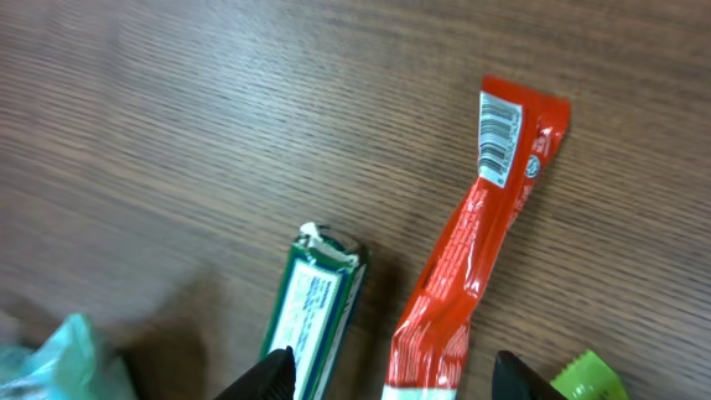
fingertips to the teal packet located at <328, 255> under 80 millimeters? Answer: Yes.
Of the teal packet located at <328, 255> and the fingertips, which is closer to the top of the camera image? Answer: The teal packet located at <328, 255>.
